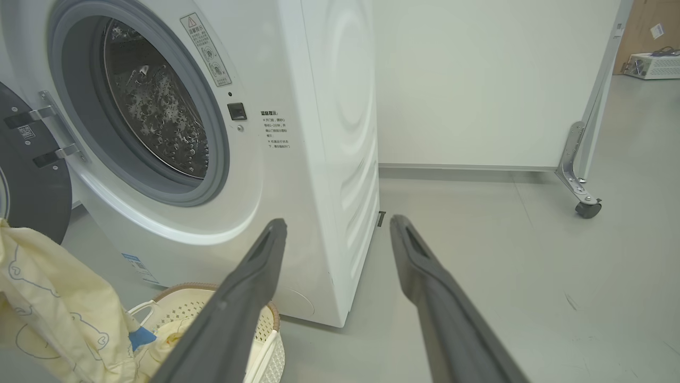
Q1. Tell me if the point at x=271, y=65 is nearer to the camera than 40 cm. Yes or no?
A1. Yes.

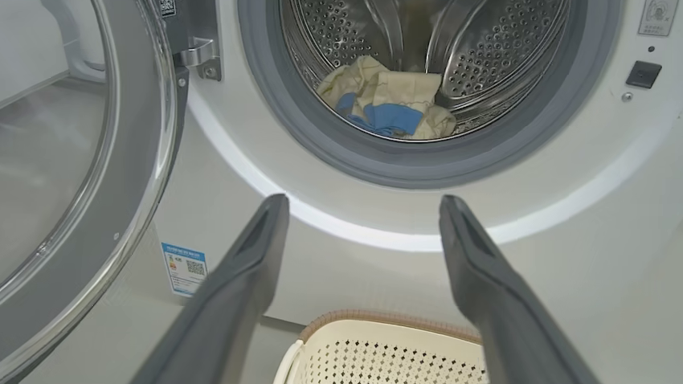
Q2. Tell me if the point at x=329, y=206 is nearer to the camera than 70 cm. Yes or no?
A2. Yes.

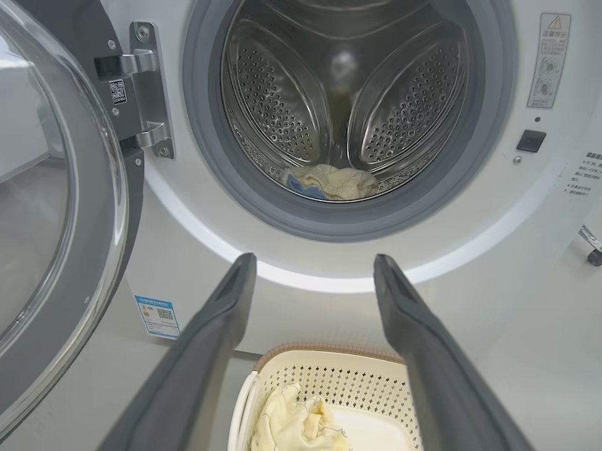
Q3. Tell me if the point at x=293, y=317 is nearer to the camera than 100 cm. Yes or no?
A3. Yes.

